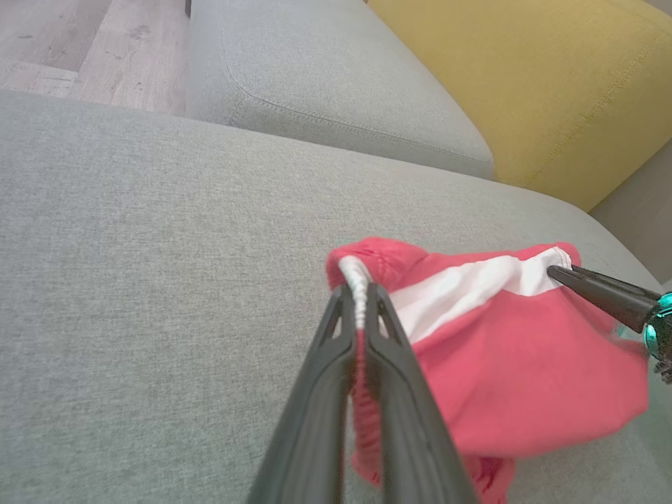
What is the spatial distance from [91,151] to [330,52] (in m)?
0.491

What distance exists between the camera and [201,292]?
0.630 ft

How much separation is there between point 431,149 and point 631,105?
0.379 m

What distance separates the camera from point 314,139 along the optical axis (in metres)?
0.521

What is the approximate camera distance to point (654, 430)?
0.850 feet

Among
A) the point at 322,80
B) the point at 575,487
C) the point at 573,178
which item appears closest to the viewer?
the point at 575,487

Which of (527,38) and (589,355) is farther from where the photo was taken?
(527,38)

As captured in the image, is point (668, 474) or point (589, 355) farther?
point (668, 474)

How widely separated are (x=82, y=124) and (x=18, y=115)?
1.50 inches

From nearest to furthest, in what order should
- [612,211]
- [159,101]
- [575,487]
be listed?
[575,487]
[612,211]
[159,101]

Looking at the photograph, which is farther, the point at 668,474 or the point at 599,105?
the point at 599,105

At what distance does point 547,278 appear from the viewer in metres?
0.280

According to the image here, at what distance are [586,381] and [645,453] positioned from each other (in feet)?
0.473

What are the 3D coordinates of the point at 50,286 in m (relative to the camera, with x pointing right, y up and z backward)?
(-0.136, -0.017, -0.167)

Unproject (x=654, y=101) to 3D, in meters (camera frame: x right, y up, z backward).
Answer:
(0.592, 0.282, -0.589)

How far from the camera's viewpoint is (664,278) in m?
0.708

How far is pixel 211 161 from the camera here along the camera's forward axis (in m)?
0.280

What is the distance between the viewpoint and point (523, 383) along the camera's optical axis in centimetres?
16.1

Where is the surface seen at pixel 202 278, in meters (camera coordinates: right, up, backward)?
(-0.075, -0.015, -0.198)

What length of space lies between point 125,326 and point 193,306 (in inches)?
1.24

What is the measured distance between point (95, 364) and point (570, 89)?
0.807 meters

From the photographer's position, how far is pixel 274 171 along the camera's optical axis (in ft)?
0.991

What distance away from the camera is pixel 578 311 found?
0.257m
